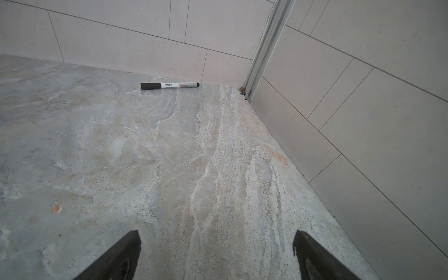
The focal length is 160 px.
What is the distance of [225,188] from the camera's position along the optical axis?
0.22 metres

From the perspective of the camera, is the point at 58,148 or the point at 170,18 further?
the point at 170,18

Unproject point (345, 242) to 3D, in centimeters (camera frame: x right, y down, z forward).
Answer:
(17.5, 11.9, 21.4)

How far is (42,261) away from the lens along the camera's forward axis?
0.13 metres

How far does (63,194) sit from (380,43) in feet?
1.51

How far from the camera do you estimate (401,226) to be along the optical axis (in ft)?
0.72

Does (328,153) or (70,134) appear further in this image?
(328,153)

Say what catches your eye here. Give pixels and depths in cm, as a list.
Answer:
- black marker (170, 85): 37.2 cm

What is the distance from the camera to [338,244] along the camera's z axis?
209 mm

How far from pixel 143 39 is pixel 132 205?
36.6 cm

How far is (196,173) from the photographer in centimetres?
22.6

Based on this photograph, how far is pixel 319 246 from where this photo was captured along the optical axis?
77 mm

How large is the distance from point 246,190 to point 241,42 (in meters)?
0.39

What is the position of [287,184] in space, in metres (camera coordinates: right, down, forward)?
(0.116, 0.056, 0.260)

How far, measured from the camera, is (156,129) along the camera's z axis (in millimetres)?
268

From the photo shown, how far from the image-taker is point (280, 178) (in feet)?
0.87

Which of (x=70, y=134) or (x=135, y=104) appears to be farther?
(x=135, y=104)

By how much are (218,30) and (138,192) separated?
406mm
